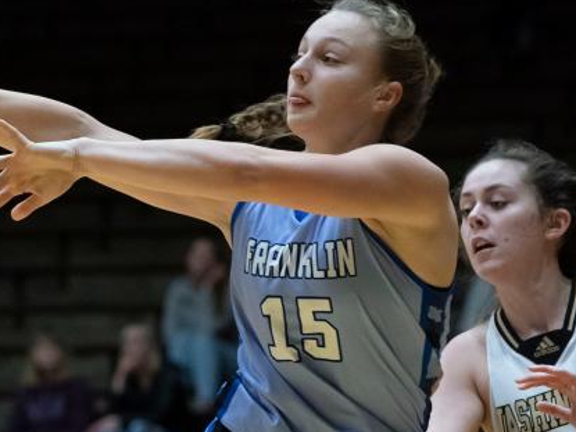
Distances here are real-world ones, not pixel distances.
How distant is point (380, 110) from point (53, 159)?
81 cm

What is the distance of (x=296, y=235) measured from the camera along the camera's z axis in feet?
12.0

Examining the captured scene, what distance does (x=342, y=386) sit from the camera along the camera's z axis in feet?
11.8

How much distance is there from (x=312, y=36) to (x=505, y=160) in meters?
0.71

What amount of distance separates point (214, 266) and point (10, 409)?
1440 mm

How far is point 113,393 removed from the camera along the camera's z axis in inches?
376

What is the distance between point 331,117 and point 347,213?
0.37 m

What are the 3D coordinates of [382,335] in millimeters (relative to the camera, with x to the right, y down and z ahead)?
(187, 238, 3620)

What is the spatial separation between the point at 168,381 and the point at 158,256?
107 inches

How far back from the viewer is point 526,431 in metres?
4.04

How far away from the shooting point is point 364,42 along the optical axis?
3729 millimetres

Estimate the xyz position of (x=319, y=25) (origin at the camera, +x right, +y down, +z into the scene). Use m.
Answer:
(0.06, -0.39, 3.74)

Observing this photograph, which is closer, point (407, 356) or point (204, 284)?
point (407, 356)

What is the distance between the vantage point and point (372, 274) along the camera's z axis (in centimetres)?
362

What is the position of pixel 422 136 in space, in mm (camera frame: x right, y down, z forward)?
(913, -538, 12432)

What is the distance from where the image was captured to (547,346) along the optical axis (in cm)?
408

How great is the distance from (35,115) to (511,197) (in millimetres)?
1111

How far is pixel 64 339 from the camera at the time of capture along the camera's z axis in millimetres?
11459

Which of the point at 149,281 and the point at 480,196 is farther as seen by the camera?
the point at 149,281

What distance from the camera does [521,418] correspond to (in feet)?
13.3

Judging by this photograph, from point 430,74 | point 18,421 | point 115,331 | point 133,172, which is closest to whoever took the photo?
point 133,172

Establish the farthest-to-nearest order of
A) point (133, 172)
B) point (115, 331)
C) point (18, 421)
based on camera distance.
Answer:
point (115, 331)
point (18, 421)
point (133, 172)

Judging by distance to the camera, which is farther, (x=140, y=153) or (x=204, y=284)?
(x=204, y=284)
